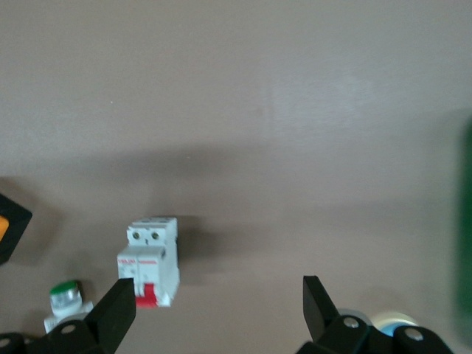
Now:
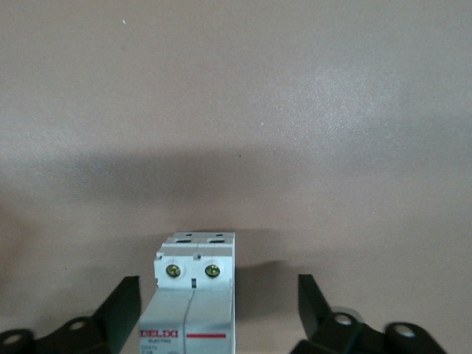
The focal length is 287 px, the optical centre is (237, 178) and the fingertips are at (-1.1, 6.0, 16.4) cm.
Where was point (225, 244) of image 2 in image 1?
[164, 223]
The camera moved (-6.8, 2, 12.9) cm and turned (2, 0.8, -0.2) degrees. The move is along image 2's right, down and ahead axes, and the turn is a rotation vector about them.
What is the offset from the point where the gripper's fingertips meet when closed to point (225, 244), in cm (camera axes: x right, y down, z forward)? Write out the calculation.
Match in image 1: (164, 223)
Lens distortion: small
Corrected for the turn = (164, 223) rotated by (-2, -0.8, 0.2) degrees = (159, 233)
Parallax in x = 159 - 225 = -66 px
Pixels from centre = 159 - 237 = -78 px
Depth = (focal length * move right - pixels from centre * move ahead) / parallax = (287 * (-6.8) - (-78) * 12.9) / (-66) = (-1951.6 - (-1006.2)) / (-66) = -945.4 / (-66) = 14.3 cm
Right of the camera = (x - centre x) * depth / focal length = (225 - 237) * 14.3 / 287 = -0.6 cm
Down from the camera = (y - centre y) * depth / focal length = (244 - 178) * 14.3 / 287 = 3.3 cm
Offset = (right, down, depth) - fingertips = (-0.6, 3.3, 14.3) - (-1.1, 6.0, 16.4) = (0.5, -2.7, -2.1) cm
Between the fingers? no
